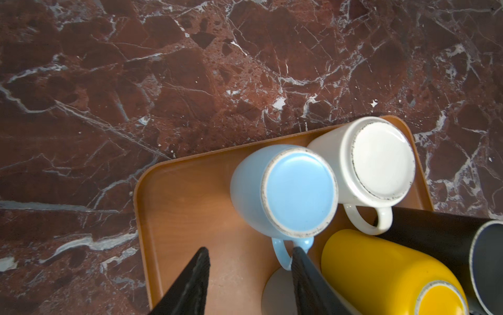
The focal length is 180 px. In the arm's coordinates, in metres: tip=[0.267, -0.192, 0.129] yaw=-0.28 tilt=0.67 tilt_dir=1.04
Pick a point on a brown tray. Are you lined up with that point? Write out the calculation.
Brown tray: pixel (187, 217)
Going straight down, the gripper lands at: (229, 222)
Error right in the picture ≈ -0.048 m
Error up in the picture ≈ 0.007 m
Picture right, in the arm's axes = (cos(yaw), sin(yaw)) = (cos(-0.28), sin(-0.28)) = (0.961, -0.276)
Picture up, in the arm's axes = (-sin(yaw), cos(yaw)) = (0.276, 0.961)
Move = error right × picture right + error up × picture up = -0.048 × (0.961, -0.276) + 0.007 × (0.276, 0.961) = (-0.044, 0.020) m
Goal = tip + move = (0.267, -0.192) + (-0.044, 0.020) = (0.223, -0.172) m
Distance to move = √((-0.044)² + 0.020²) = 0.048 m
Lined up (within 0.02 m)? 0.048 ≥ 0.02, so no
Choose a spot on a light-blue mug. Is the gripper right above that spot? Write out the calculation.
Light-blue mug: pixel (283, 183)
Going straight down, the gripper lands at: (229, 222)
Error right in the picture ≈ 0.028 m
Error up in the picture ≈ 0.038 m
Picture right, in the arm's axes = (cos(yaw), sin(yaw)) = (cos(-0.28), sin(-0.28)) = (0.961, -0.276)
Picture up, in the arm's axes = (-sin(yaw), cos(yaw)) = (0.276, 0.961)
Move = error right × picture right + error up × picture up = 0.028 × (0.961, -0.276) + 0.038 × (0.276, 0.961) = (0.037, 0.029) m
Goal = tip + move = (0.267, -0.192) + (0.037, 0.029) = (0.304, -0.163) m
Distance to move = √(0.037² + 0.029²) = 0.047 m
Lined up (within 0.02 m)? 0.047 ≥ 0.02, so no
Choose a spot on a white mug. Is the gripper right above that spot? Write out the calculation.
White mug: pixel (367, 152)
Going straight down, the gripper lands at: (229, 222)
Error right in the picture ≈ 0.120 m
Error up in the picture ≈ 0.066 m
Picture right, in the arm's axes = (cos(yaw), sin(yaw)) = (cos(-0.28), sin(-0.28)) = (0.961, -0.276)
Picture up, in the arm's axes = (-sin(yaw), cos(yaw)) = (0.276, 0.961)
Move = error right × picture right + error up × picture up = 0.120 × (0.961, -0.276) + 0.066 × (0.276, 0.961) = (0.134, 0.030) m
Goal = tip + move = (0.267, -0.192) + (0.134, 0.030) = (0.401, -0.162) m
Distance to move = √(0.134² + 0.030²) = 0.137 m
Lined up (within 0.02 m)? 0.137 ≥ 0.02, so no
